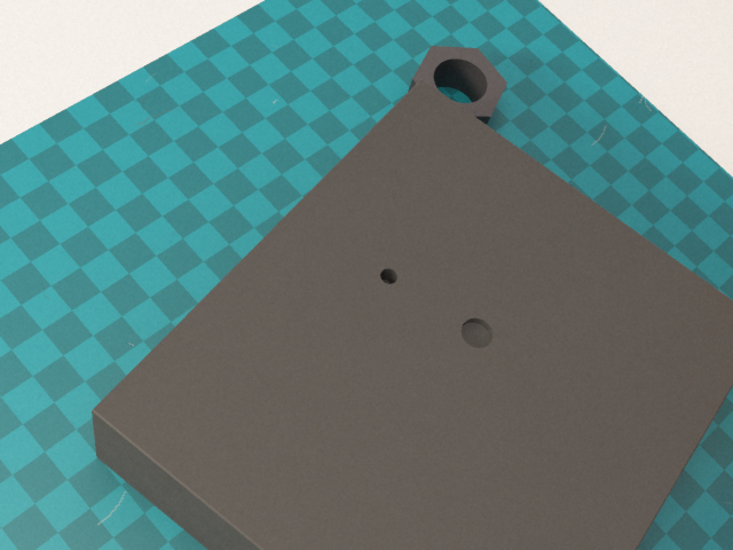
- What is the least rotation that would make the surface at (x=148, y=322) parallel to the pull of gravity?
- approx. 90°
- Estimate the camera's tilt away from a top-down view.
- approx. 30°
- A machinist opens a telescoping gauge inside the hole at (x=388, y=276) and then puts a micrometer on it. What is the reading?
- approx. 5mm
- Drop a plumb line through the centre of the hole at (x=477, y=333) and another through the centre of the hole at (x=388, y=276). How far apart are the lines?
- approx. 32mm
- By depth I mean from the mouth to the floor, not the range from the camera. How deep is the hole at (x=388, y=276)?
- approx. 7mm
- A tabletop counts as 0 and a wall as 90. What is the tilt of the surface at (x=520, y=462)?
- approx. 0°
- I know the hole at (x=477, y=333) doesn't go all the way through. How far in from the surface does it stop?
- approx. 3mm
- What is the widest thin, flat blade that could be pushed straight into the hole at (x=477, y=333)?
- approx. 10mm
